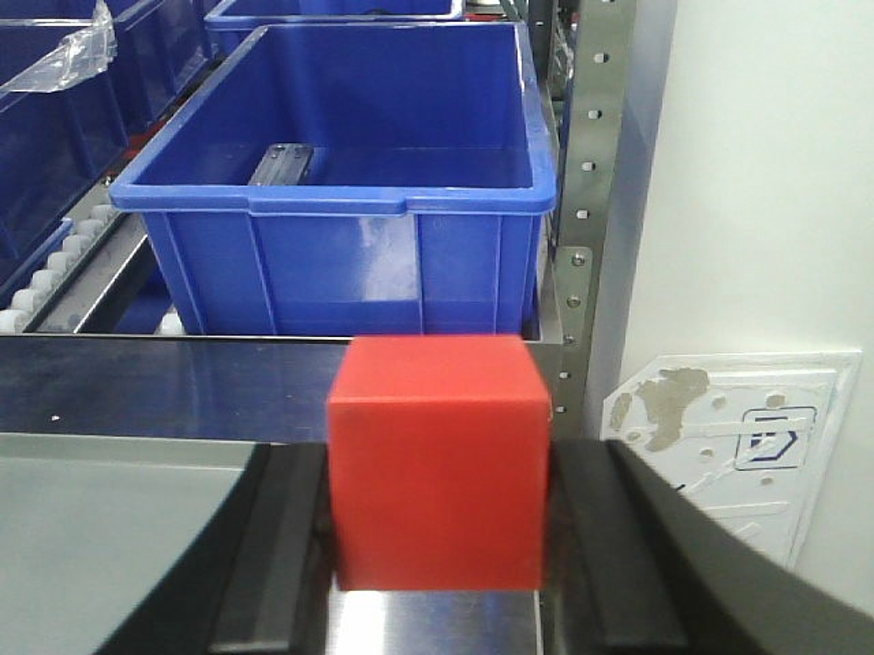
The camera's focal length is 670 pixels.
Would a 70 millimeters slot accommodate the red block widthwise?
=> yes
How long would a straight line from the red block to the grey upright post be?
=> ~595 millimeters
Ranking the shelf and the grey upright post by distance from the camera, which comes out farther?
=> the grey upright post
